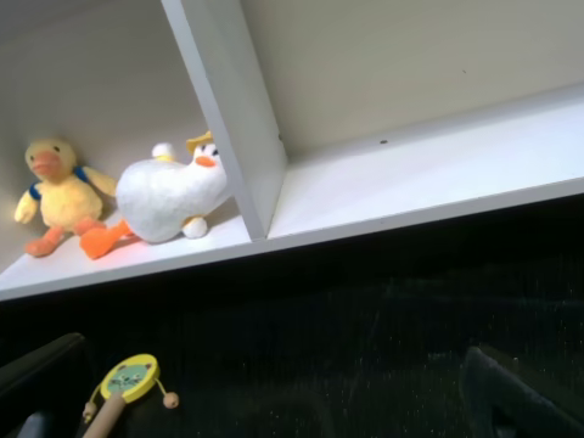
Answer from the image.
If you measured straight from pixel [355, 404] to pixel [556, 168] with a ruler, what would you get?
roughly 22.2 centimetres
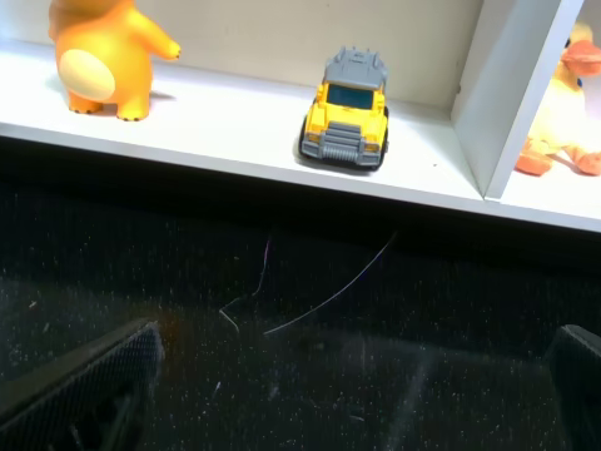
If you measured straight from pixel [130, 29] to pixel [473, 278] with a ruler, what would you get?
roughly 34.2 centimetres
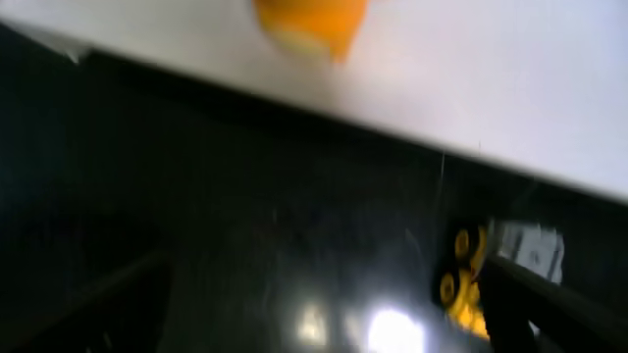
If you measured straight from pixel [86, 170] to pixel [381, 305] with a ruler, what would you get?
roughly 30.8 centimetres
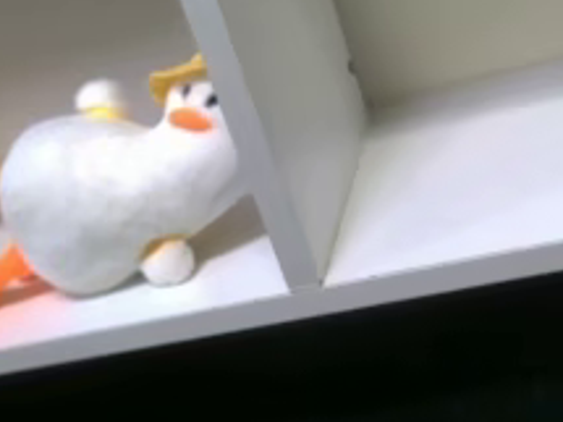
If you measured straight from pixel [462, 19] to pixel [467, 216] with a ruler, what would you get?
roughly 17.3 centimetres
